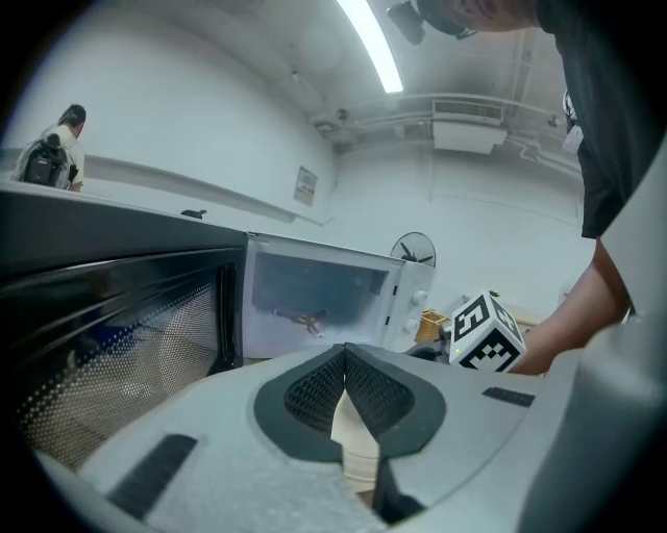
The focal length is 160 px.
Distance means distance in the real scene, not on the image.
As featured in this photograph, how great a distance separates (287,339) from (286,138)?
256.3 cm

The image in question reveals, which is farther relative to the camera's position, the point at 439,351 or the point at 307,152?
the point at 307,152

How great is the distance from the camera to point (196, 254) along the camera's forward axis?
9.5 centimetres

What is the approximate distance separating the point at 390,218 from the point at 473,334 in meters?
2.53

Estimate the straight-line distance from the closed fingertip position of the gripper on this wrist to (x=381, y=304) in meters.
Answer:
0.27

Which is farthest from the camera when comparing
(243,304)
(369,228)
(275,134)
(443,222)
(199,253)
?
(369,228)

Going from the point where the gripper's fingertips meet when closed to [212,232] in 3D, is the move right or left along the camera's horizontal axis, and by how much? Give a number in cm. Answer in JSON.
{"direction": "left", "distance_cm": 11.5}

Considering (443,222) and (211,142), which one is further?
(443,222)

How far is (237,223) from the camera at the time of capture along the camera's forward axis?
170.7cm

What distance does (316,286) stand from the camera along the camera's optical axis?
52.7 centimetres

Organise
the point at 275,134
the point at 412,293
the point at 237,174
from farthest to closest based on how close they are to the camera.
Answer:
the point at 275,134 > the point at 237,174 > the point at 412,293

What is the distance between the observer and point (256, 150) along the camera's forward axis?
1.55m

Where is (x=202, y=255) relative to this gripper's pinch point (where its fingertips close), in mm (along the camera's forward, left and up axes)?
(-6, 116, 63)

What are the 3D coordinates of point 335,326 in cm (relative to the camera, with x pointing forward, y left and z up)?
(42.5, 0.8, -16.6)

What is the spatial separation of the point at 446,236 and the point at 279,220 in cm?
245.6

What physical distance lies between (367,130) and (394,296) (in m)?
3.06

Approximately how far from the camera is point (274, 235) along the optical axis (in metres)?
0.24

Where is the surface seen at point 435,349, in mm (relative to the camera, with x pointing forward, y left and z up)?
(198, -144, -122)

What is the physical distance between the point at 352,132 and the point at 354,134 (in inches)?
2.54

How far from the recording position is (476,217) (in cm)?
178.2

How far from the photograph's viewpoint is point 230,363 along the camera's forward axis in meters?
0.18

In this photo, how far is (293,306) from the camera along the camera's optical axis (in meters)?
0.49

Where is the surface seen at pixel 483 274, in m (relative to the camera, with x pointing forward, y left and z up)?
(1.747, -2.021, -0.100)

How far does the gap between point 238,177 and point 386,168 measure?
229.6cm

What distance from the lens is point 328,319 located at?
465 mm

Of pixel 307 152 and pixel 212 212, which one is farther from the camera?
pixel 307 152

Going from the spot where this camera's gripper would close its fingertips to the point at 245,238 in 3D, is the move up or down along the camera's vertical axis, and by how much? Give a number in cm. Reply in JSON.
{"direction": "up", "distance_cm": 9.3}
